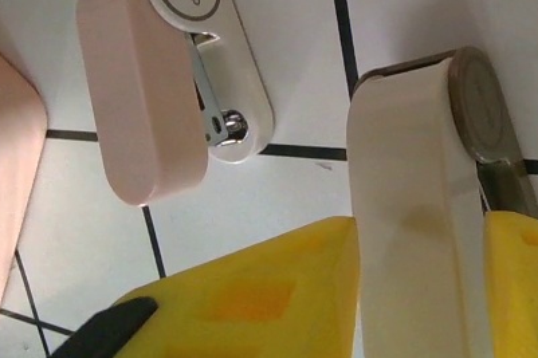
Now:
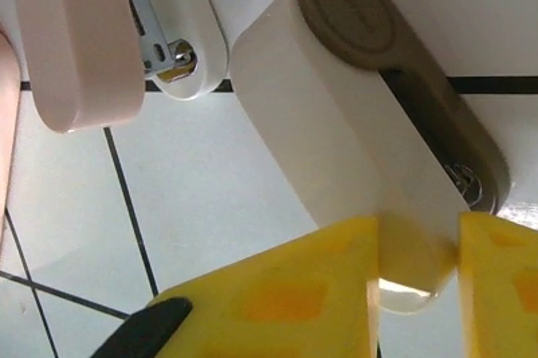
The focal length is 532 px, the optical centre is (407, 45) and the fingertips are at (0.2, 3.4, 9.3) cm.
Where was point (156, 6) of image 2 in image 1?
[211, 79]
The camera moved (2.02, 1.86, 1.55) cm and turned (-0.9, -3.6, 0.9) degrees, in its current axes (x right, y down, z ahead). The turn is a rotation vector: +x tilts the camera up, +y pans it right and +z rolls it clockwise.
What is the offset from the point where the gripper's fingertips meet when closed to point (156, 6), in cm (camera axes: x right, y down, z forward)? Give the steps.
Match in image 1: (211, 79)
Lens distortion: small
Without the rotation = (211, 79) rotated by (0.9, 3.6, -0.9) degrees = (249, 73)
Shift in x = 249 − 156 = 93 px
Pixels from centre = 249 − 407 = -158 px
Depth = (focal length × move right − pixels from centre × move ahead) / shift = (532 × 2.02 − (-158) × 1.55) / 93 = (1074.64 − (-244.9)) / 93 = 1319.54 / 93 = 14.2 cm
Right of the camera = (x − centre x) × depth / focal length = (156 − 407) × 14.2 / 532 = -6.7 cm
Down from the camera = (y − centre y) × depth / focal length = (6 − 45) × 14.2 / 532 = -1.0 cm
From the fingertips = (right, down, depth) − fingertips = (-6.7, -1.0, 14.2) − (0.2, 3.4, 9.3) = (-6.9, -4.4, 4.9) cm
If I closed now, would that point be between the fingertips? no
